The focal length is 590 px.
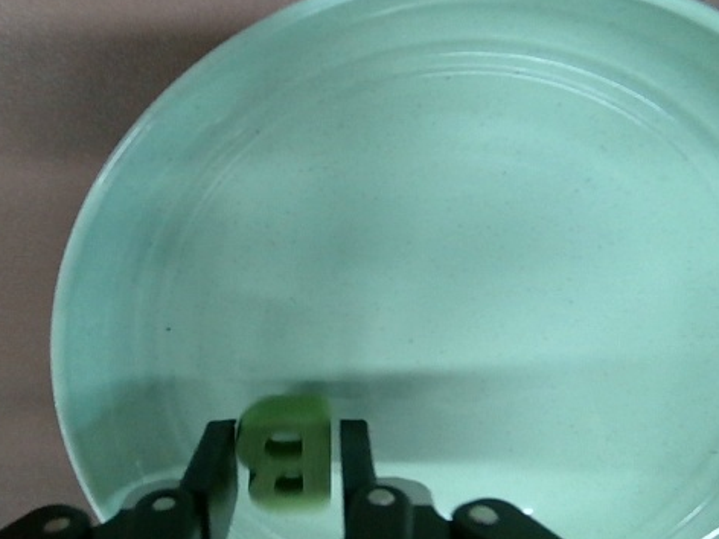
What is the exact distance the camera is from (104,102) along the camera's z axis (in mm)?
141

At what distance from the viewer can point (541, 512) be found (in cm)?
17.8

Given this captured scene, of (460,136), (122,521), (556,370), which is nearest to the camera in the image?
(122,521)

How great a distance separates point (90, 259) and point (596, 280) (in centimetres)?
12.5

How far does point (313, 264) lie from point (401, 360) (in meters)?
0.036

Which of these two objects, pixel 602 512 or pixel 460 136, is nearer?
pixel 460 136

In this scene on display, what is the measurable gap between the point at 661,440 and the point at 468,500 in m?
0.056

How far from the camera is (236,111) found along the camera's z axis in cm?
13.1

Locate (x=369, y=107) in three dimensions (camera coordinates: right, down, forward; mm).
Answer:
(2, -39, 138)

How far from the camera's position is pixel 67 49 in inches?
5.37

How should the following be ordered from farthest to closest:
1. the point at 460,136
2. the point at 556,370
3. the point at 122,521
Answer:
the point at 556,370
the point at 460,136
the point at 122,521

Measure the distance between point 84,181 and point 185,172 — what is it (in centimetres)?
3.2

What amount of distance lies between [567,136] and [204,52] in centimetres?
8.9

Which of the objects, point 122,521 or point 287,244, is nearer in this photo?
point 122,521

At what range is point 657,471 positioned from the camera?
172 millimetres

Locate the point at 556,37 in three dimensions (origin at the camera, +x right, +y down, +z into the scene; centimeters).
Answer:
(4.2, -5.0, 12.6)

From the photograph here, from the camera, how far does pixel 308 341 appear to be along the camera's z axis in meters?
0.161

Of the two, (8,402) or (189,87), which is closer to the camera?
(189,87)

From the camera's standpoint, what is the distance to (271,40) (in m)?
0.117

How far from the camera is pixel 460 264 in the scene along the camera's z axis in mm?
154

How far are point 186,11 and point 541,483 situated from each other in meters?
0.159

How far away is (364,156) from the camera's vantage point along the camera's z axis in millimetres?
143

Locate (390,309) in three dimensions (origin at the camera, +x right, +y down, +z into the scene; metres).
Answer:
(0.008, 0.011, 0.158)
